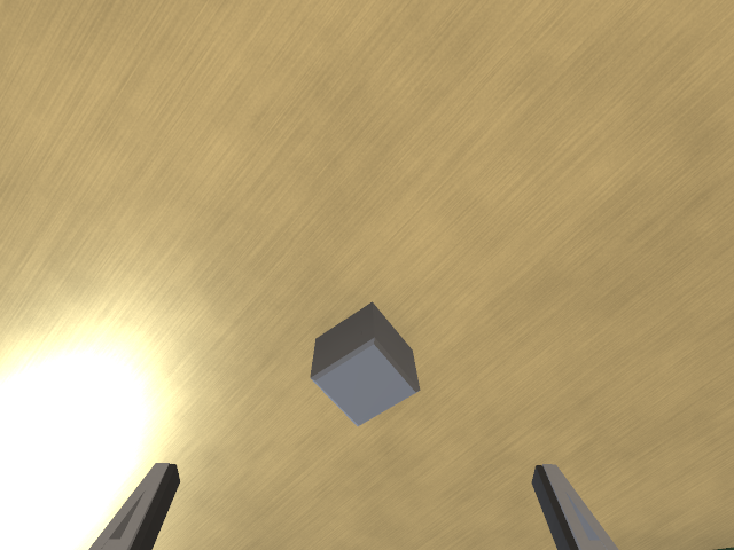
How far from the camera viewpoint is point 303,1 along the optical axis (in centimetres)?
14.5

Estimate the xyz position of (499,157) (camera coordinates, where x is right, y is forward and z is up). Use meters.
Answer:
(0.047, 0.166, 0.042)

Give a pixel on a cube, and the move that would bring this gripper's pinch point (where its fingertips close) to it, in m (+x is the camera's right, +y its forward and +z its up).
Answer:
(364, 366), offset (0.002, 0.040, 0.021)

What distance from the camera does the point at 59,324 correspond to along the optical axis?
7.53 inches

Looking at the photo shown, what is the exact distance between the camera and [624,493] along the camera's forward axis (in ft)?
0.79

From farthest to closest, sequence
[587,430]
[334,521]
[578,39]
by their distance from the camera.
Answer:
1. [334,521]
2. [587,430]
3. [578,39]

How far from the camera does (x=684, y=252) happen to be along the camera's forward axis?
183mm

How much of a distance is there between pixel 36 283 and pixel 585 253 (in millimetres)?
215

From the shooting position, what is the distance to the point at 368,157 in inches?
6.51

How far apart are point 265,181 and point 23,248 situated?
9.7 centimetres

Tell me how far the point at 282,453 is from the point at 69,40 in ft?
0.60

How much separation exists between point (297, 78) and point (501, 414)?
0.17 metres

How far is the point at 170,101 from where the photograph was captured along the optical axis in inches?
6.15

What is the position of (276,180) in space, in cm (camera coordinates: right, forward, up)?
(-3.2, 16.8, 3.4)

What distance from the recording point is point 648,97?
15.9cm

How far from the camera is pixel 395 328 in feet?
0.64

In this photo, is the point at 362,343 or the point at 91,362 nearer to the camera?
the point at 362,343

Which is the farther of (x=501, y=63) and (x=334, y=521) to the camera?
(x=334, y=521)
